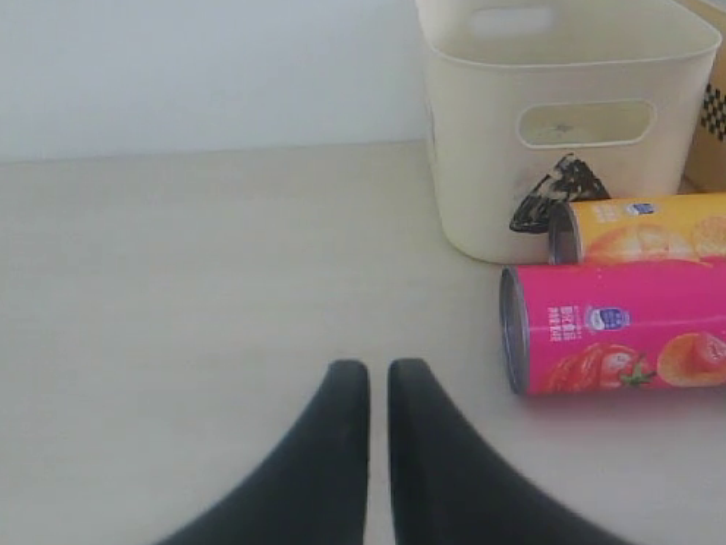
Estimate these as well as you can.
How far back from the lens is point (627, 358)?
34.5 cm or so.
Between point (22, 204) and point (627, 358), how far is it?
About 49.2 cm.
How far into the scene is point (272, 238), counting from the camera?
About 54.0 cm from the camera.
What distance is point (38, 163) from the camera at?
It's 67.4 cm away.
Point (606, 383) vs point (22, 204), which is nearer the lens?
Point (606, 383) is nearer the lens.
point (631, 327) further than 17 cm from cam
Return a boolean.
True
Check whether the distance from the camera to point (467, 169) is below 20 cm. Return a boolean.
False
